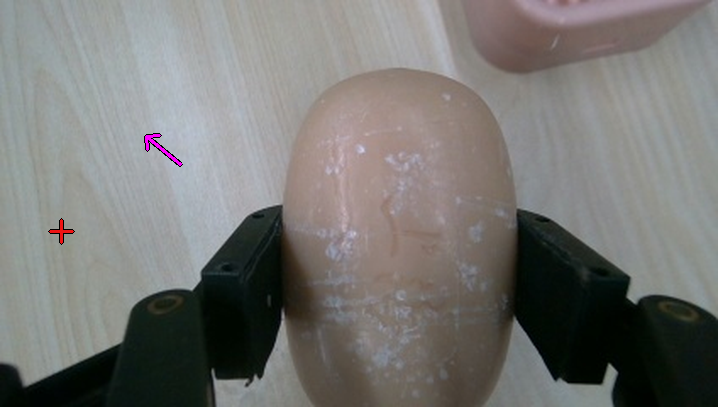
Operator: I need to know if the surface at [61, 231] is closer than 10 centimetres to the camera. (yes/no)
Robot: no
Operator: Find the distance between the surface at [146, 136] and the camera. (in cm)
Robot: 14.9 centimetres
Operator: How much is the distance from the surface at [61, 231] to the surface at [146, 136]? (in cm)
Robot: 5.0 centimetres
